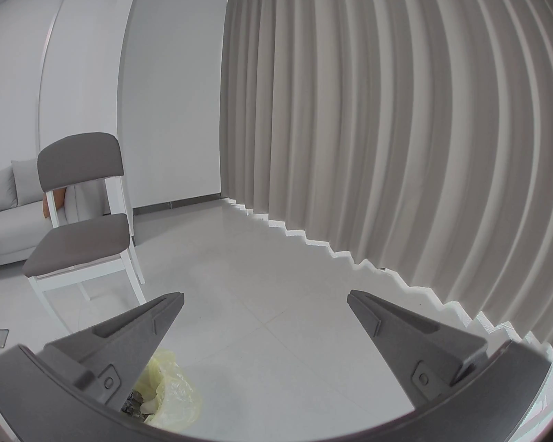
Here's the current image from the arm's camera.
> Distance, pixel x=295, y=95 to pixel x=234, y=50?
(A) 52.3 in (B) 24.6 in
(A) 52.3 in
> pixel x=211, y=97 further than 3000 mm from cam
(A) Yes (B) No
(B) No
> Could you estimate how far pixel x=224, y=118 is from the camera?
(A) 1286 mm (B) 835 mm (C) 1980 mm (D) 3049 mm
(C) 1980 mm
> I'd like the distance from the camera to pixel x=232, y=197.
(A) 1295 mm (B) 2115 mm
(B) 2115 mm
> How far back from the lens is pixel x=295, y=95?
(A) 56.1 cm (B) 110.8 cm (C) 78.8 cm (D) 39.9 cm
(B) 110.8 cm
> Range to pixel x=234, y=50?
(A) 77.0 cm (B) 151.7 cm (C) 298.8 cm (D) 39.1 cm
(B) 151.7 cm
